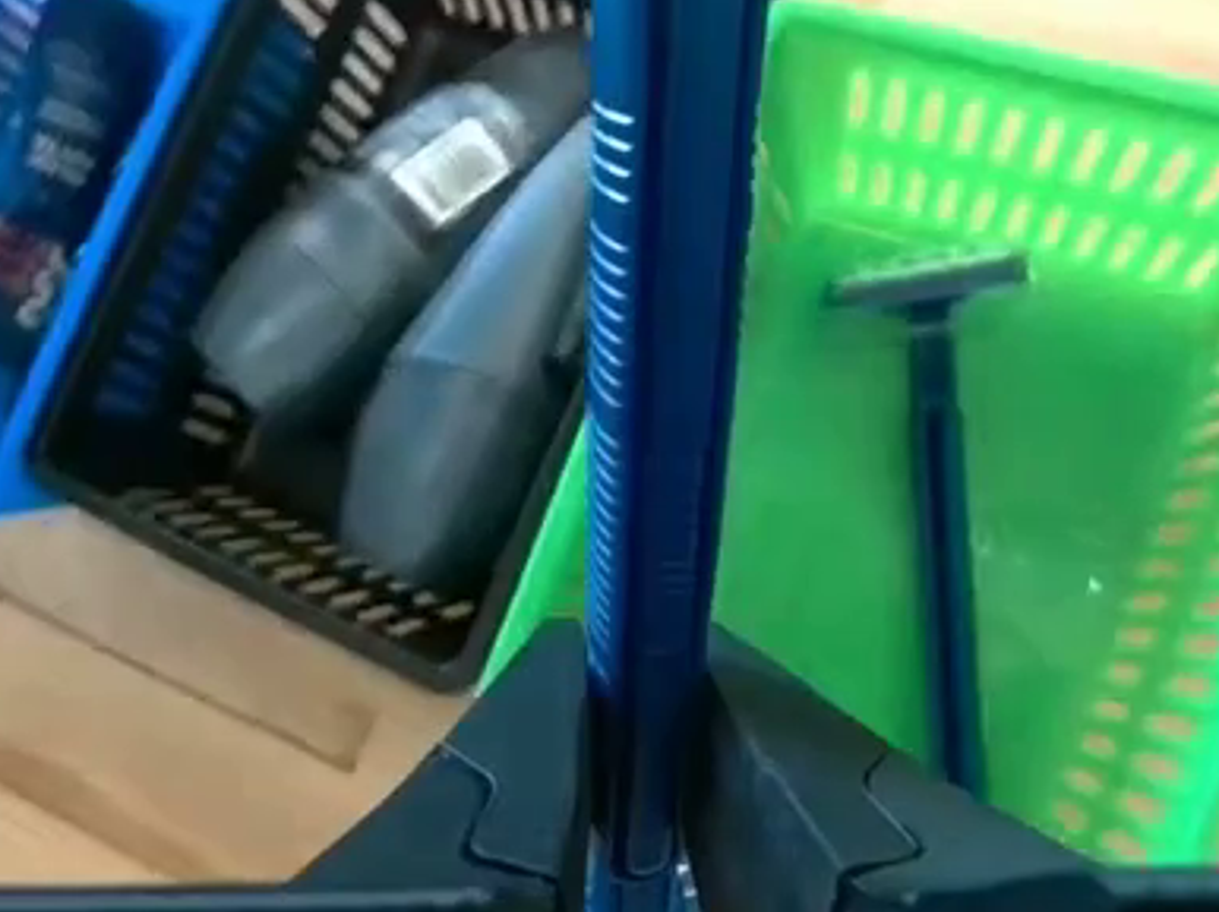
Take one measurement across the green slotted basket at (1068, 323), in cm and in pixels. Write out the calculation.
Physical size ~ 12.3 cm
Edge pixels: (985, 722), (1121, 70)
Apparent size = sqrt((1121 - 985)**2 + (722 - 70)**2) = 666 px
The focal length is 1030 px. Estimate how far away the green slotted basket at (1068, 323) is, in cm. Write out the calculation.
Depth = focal length * physical size / apparent size = 1030 * 12.3 / 666 = 19.0 cm
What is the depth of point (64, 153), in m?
0.258
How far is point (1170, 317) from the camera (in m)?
0.208
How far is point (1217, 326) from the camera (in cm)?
20.3
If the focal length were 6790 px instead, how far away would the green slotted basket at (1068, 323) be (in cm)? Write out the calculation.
Depth = focal length * physical size / apparent size = 6790 * 12.3 / 666 = 125.4 cm
